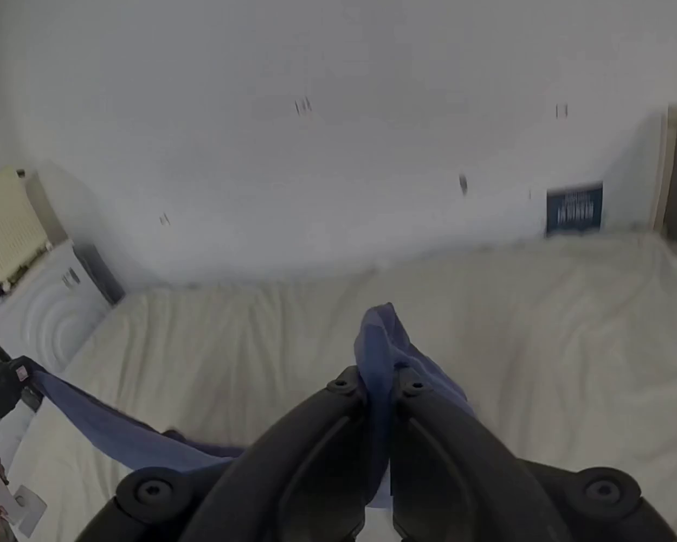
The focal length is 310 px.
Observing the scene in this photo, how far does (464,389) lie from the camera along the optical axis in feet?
1.50

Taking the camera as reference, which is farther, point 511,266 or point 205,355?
point 205,355

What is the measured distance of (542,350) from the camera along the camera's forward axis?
1.466 ft

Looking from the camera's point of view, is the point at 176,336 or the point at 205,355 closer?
the point at 205,355

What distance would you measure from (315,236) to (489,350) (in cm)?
57.2

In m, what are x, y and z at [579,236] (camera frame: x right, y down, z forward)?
(0.617, -0.074, 0.627)

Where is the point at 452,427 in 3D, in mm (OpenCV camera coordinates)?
(28, 42, 71)

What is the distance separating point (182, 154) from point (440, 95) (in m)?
0.75

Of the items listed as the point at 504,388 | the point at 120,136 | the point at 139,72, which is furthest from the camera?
the point at 120,136

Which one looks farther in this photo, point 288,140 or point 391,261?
point 391,261

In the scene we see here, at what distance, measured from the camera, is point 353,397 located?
0.09 meters

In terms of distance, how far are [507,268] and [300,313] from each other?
19.98 inches

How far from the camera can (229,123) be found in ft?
2.41

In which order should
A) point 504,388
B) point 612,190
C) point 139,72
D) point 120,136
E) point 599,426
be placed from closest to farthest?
point 599,426 < point 504,388 < point 612,190 < point 139,72 < point 120,136

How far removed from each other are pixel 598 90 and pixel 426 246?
628mm

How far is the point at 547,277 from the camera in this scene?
0.57m

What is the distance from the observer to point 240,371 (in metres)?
0.66

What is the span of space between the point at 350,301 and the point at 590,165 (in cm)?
71.5

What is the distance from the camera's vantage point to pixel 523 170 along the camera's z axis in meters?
0.64

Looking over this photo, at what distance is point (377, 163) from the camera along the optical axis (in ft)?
2.36

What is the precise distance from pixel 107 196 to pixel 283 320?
948 millimetres

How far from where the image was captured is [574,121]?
0.53 metres

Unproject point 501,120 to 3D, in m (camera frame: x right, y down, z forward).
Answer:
(0.371, -0.343, 0.582)
